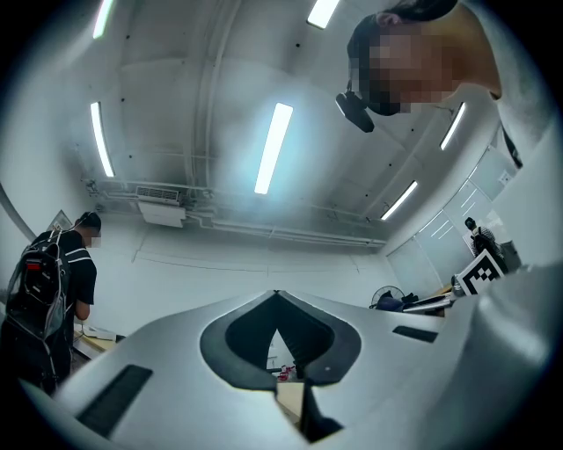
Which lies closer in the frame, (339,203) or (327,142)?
(327,142)

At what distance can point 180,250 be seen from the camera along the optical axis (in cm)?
217.4

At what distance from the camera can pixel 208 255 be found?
7.631ft

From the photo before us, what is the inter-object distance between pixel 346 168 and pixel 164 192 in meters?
3.689

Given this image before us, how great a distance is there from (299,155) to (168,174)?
8.569 ft

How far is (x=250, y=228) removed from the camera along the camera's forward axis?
239.5 centimetres

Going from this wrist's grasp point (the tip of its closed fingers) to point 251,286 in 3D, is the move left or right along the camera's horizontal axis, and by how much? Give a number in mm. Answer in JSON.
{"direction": "left", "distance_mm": 531}

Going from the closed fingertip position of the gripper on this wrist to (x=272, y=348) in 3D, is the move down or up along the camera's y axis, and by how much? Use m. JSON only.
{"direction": "down", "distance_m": 1.766}

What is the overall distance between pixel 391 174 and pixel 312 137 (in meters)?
2.632

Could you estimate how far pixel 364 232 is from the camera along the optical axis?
4.031 meters

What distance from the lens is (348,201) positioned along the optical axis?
11.702ft

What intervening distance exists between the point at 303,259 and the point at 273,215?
1.275 metres

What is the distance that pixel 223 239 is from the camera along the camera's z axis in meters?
2.660

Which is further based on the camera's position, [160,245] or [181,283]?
[160,245]

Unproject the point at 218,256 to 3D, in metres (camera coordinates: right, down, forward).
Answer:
(-1.192, 0.592, 2.384)

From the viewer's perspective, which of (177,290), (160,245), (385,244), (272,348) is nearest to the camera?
(272,348)

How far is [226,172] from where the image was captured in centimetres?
237.5

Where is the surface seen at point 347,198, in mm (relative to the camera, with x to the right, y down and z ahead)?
(1870, -772, 3454)

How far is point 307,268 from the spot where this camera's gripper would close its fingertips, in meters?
2.913

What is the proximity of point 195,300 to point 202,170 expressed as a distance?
2.306 metres

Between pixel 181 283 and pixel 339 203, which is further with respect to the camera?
pixel 339 203

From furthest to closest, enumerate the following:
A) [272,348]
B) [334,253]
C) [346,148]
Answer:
[334,253], [346,148], [272,348]

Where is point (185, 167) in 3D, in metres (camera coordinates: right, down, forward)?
(-1.626, -0.996, 1.870)

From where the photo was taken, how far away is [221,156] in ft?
6.953

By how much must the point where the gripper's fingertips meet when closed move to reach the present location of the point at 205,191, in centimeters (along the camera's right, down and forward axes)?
(-112.3, -56.7, 167.4)

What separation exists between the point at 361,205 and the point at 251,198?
10.739ft

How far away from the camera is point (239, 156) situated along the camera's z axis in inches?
86.51
